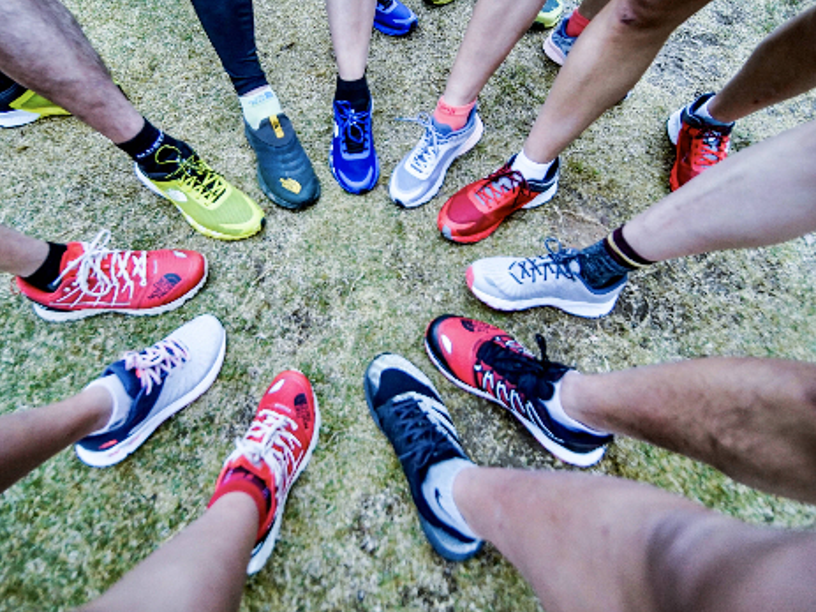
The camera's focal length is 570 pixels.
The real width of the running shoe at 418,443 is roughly 0.09 m.
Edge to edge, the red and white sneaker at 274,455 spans 0.10 m.
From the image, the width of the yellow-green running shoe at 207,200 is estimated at 0.10 m.
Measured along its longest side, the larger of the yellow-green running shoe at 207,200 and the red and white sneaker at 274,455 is the red and white sneaker.
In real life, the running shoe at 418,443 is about 0.32 m long.
